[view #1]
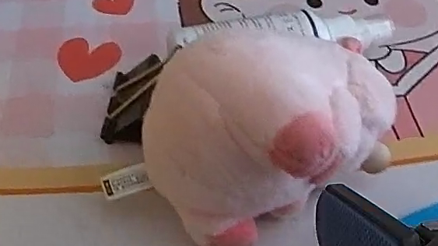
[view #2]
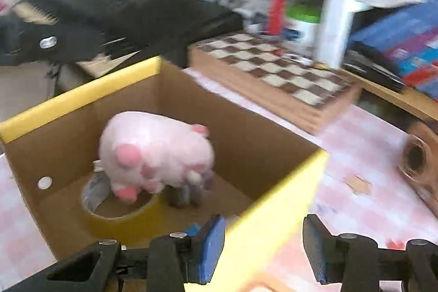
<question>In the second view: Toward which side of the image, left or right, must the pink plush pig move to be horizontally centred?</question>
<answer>Right</answer>
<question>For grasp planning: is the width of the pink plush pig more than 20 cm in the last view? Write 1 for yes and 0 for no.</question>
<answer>0</answer>
